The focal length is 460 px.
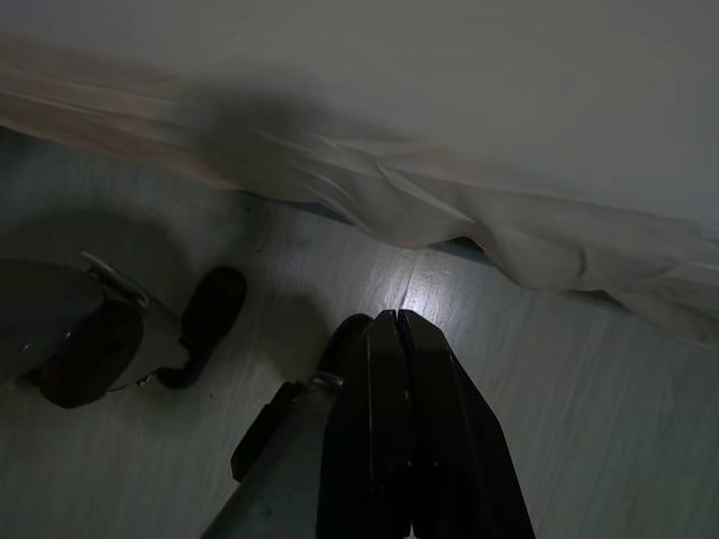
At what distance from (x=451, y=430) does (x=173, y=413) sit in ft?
2.146

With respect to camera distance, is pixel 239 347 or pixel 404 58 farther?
pixel 239 347

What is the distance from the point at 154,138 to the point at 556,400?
62.1 centimetres

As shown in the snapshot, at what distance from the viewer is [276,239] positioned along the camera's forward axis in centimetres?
63.2

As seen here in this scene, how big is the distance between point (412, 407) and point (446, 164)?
155mm

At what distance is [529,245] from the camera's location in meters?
0.260

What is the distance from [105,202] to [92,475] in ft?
1.253

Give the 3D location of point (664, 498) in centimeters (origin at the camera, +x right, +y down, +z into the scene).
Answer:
(44.6, 34.3, 66.6)

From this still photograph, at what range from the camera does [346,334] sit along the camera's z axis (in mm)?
630

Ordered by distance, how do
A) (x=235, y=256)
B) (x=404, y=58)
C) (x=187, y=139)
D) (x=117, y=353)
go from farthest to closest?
(x=235, y=256) > (x=117, y=353) > (x=187, y=139) > (x=404, y=58)

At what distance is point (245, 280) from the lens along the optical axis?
0.637m

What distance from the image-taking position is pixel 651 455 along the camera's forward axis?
0.663 meters

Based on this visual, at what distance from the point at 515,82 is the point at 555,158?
0.037m

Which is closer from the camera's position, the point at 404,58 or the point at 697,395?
the point at 404,58

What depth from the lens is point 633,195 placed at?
20.4 cm

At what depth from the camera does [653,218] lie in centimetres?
21.0

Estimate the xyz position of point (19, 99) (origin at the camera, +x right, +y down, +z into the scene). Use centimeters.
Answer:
(-20.7, -10.0, 27.7)

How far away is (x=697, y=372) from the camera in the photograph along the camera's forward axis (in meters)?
0.663

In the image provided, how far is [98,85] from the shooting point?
234 mm

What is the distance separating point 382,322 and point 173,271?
59.3cm

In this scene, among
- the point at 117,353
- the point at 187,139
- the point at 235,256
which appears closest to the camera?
the point at 187,139

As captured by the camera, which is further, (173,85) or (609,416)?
(609,416)

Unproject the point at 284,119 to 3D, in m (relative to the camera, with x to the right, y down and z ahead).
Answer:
(-0.035, -0.068, 0.213)
